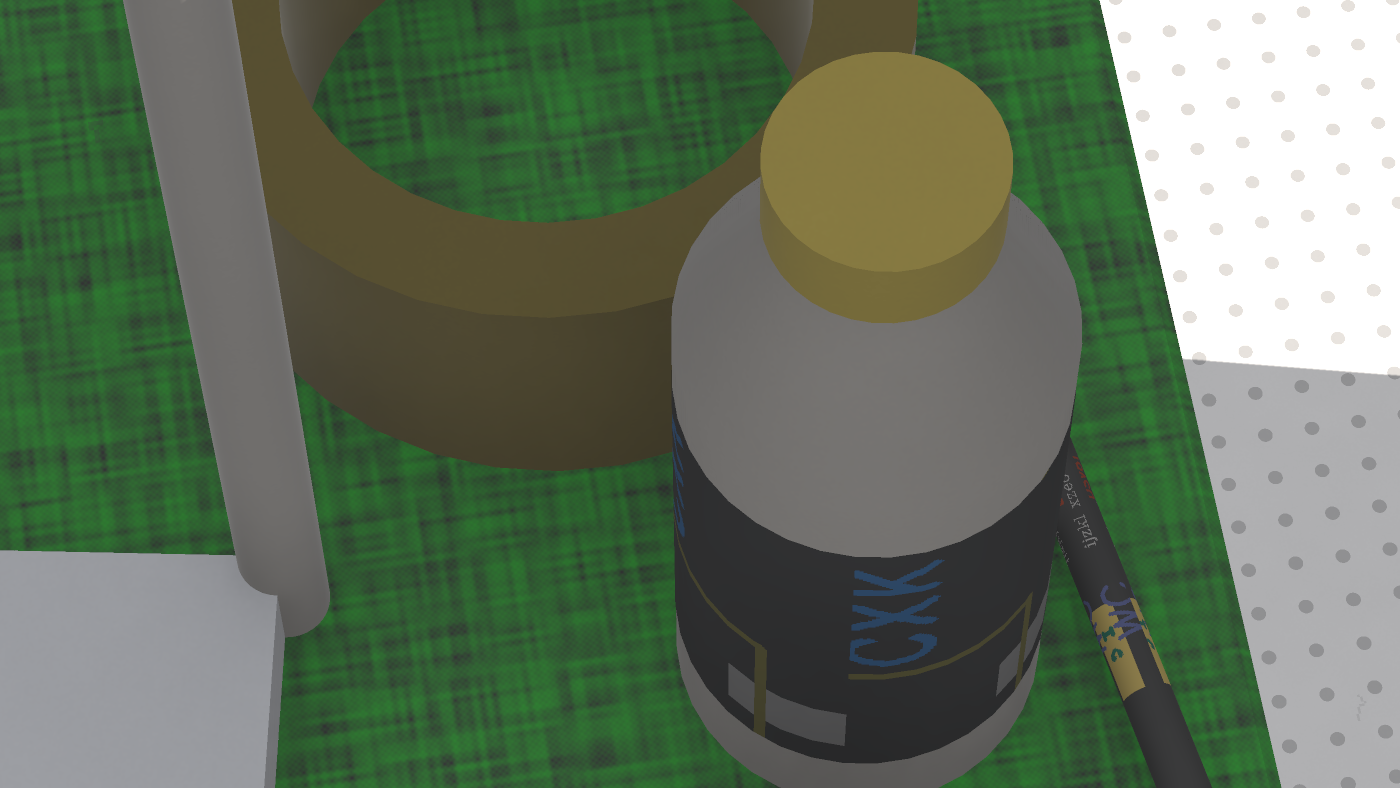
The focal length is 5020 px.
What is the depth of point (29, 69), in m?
0.760
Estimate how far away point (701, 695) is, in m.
0.704
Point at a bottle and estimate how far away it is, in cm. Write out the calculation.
Position in the image: (870, 435)
Edge pixels: (672, 420), (1071, 420)
Span in pixels = 1071 - 672 = 399 px
Real span ~ 5.1 cm
Depth = focal length * real span / span in pixels = 5020 * 5.1 / 399 = 64.2 cm
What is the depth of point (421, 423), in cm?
72.3
